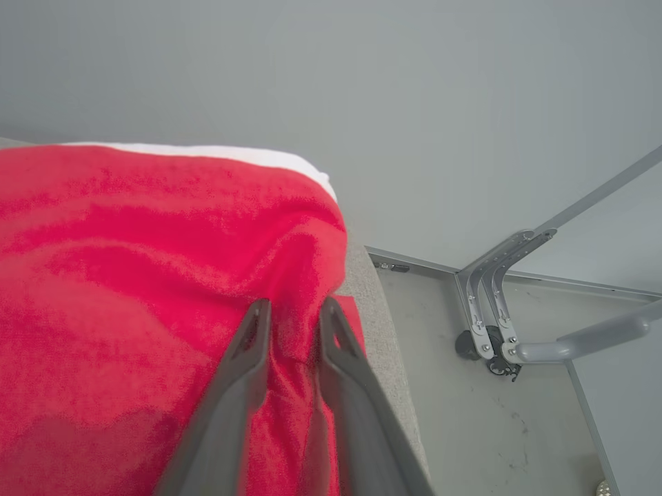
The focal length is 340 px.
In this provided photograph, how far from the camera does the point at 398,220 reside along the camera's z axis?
68.7cm

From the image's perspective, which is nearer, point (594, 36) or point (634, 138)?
point (594, 36)

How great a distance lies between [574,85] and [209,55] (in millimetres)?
482

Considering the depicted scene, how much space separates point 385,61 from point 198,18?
22.8 cm

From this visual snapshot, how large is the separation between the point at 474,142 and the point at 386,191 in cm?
15.3

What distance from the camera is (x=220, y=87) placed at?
1.471 ft

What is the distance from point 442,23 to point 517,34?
3.76 inches

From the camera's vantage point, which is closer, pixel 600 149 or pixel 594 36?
pixel 594 36

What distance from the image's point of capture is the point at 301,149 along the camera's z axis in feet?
1.763

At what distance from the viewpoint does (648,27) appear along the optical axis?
447 millimetres

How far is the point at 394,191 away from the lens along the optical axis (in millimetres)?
633

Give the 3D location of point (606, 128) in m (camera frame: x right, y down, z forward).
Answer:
(0.413, -0.179, 0.564)

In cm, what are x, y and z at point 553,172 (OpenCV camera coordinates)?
(37.3, -12.6, 62.6)

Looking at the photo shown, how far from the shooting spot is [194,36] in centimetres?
39.4

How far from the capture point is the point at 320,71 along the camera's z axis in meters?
0.449

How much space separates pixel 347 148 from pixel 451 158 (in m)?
0.172

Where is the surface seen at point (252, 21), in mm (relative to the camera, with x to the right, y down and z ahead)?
(-91, -258, 393)

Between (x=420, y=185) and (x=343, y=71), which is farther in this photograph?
(x=420, y=185)

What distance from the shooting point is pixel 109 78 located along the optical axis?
41.6cm

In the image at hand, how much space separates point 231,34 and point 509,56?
0.344 meters

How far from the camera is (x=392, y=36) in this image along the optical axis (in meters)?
0.427
